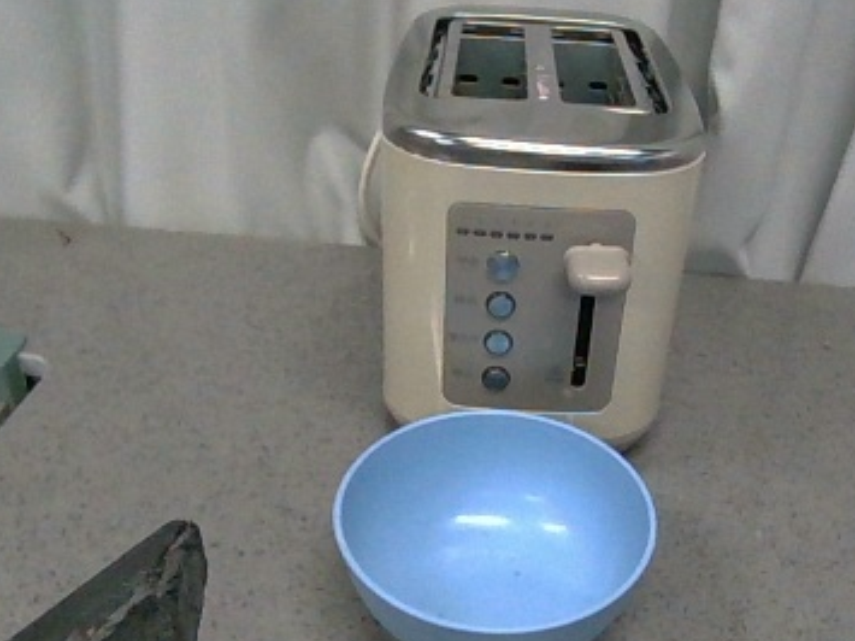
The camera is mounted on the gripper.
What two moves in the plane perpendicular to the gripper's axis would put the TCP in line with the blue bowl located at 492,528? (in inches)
left 1; down 9

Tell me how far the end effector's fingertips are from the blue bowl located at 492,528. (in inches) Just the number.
14

